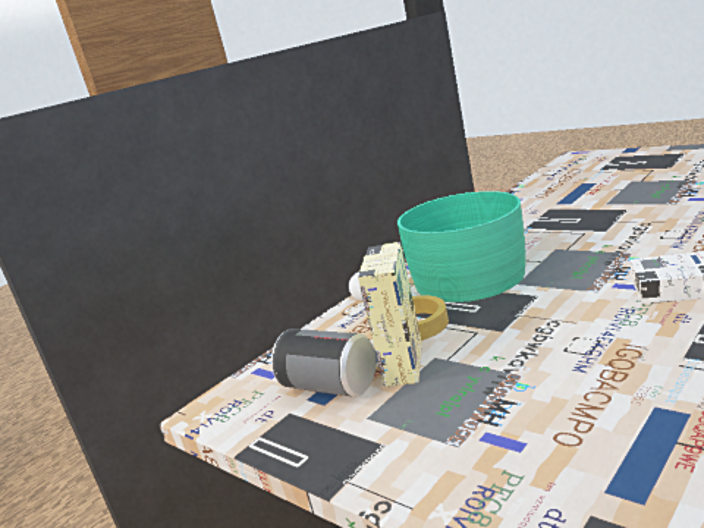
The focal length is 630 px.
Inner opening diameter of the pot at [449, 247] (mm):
179
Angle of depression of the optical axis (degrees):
20
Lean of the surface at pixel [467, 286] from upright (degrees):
7
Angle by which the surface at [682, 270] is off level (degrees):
2
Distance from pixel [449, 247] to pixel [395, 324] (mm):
210
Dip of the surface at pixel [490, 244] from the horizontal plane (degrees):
89
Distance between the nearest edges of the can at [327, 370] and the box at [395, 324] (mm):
6
